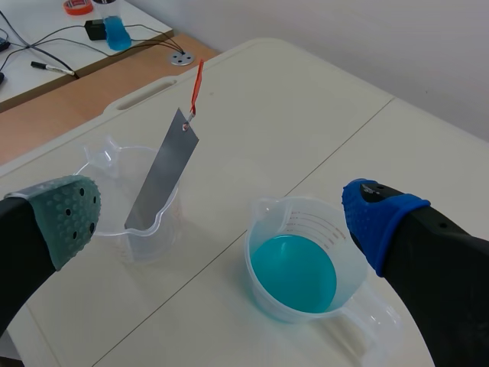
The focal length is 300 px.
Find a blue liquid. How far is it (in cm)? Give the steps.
Position in the image: (118, 36)
Edge pixels: (106, 38), (124, 29)
Apparent size = √((124 - 106)² + (38 - 29)²) = 20 px
Physical size ≈ 6.1 cm
Depth = focal length · physical size / apparent size = 300 · 6.1 / 20 = 91.5 cm
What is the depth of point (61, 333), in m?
0.260
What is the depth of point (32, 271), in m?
0.082
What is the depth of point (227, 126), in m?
0.417
